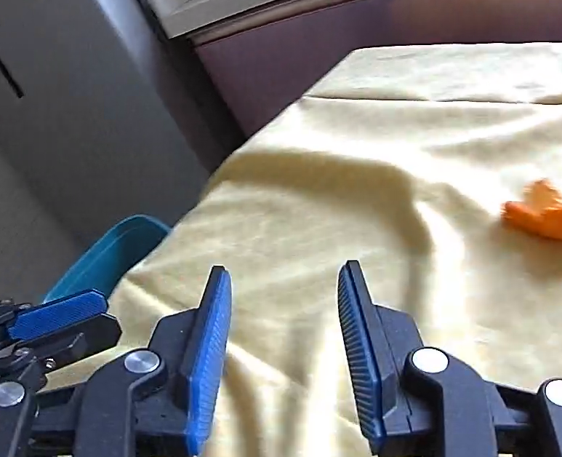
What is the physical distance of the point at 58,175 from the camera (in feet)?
3.912

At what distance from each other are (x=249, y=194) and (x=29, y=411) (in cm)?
27.9

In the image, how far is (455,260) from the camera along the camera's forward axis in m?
0.209

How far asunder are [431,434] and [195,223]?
0.291 m

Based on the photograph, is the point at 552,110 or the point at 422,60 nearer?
the point at 552,110

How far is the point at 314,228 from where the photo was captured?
11.05 inches

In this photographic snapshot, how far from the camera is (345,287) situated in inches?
4.30

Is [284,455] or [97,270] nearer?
[284,455]

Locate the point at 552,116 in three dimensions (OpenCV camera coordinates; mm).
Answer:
(173, -66, 240)

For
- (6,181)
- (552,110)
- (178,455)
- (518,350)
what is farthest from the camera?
(6,181)

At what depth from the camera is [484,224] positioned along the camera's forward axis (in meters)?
0.216

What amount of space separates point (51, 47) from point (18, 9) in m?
0.116

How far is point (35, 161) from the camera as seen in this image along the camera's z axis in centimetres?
119.5

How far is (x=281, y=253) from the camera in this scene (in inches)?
10.90

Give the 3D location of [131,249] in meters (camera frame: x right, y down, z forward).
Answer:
(-0.182, 0.029, 0.527)

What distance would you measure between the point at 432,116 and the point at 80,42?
0.689 meters

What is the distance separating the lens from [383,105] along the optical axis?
338 millimetres

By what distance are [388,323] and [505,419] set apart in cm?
3.5

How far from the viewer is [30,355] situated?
176mm

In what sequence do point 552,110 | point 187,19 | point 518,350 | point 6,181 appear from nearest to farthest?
point 518,350, point 552,110, point 187,19, point 6,181

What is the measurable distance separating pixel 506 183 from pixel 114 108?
78.2cm

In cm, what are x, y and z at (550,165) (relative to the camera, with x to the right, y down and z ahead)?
(15.4, -3.2, 22.1)

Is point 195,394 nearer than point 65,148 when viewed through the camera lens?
Yes
